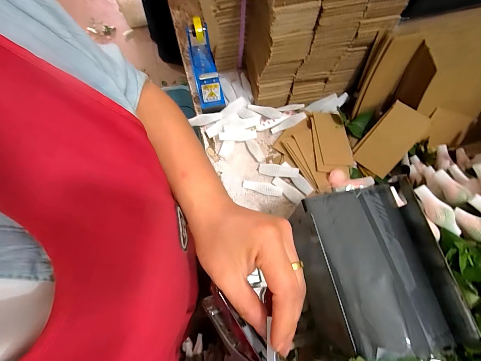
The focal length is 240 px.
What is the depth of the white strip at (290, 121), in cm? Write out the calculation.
Edge pixels: (272, 134), (305, 112)
Actual span ≈ 9.6 cm
Span in the image = √((305 - 272)² + (134 - 112)²) = 40 px
Depth = focal length × actual span / span in the image = 240 × 9.6 / 40 = 57.6 cm
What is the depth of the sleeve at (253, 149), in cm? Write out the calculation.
Edge pixels: (249, 140), (261, 162)
Actual span ≈ 6.1 cm
Span in the image = √((261 - 249)² + (162 - 140)²) = 25 px
Depth = focal length × actual span / span in the image = 240 × 6.1 / 25 = 58.6 cm
